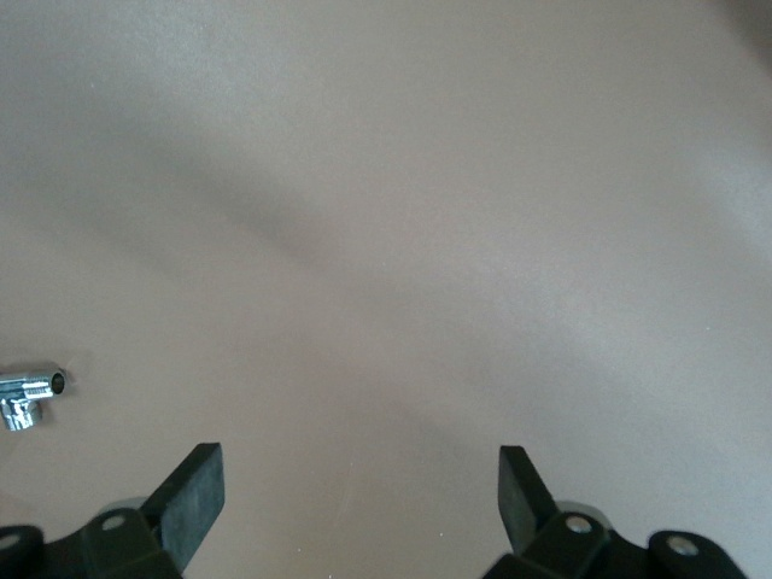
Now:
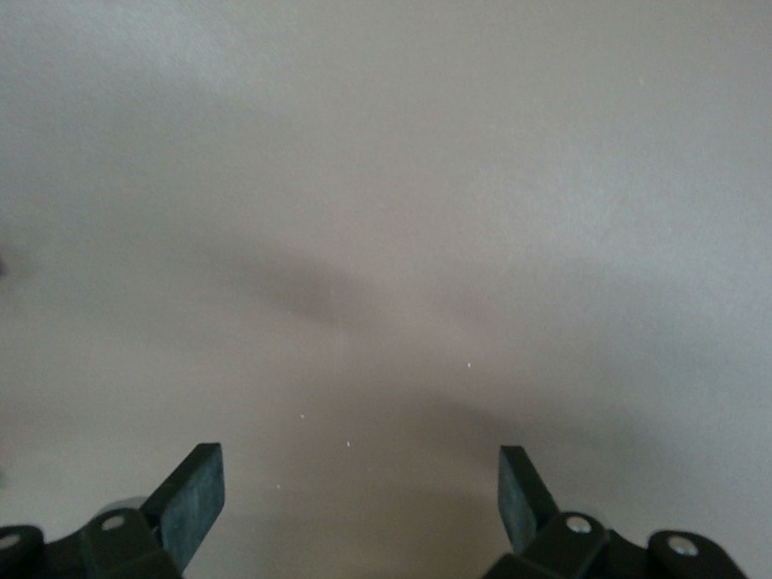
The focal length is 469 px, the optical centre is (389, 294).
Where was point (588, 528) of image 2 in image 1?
on the gripper
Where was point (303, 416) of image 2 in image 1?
[299, 551]
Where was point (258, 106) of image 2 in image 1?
[335, 324]
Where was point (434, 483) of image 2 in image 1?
out of view
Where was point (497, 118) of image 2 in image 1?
[509, 373]
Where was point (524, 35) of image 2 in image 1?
[542, 323]
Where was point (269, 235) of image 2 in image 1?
[314, 416]
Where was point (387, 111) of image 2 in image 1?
[432, 350]
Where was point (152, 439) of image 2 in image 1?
hidden
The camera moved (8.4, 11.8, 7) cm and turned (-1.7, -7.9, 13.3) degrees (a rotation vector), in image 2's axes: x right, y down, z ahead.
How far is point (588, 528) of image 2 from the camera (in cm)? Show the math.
In image 1: it moves with the camera, so can't triangulate
Depth by eye ≈ 10.1 cm
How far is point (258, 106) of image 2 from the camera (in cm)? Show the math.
In image 1: (335, 324)
Lens distortion: small
Without the rotation = (335, 324) rotated by (1.7, 7.9, -13.3) degrees = (406, 314)
Parallax in y = 314 − 106 = 208 px
Pixels from centre = 314 − 294 = 20 px
Depth = (focal length × move down − pixels from centre × move ahead) ÷ parallax = (469 × 11.8 − 20 × 7) ÷ 208 = (5534.2 − 140) ÷ 208 = 5394.2 ÷ 208 = 25.9 cm
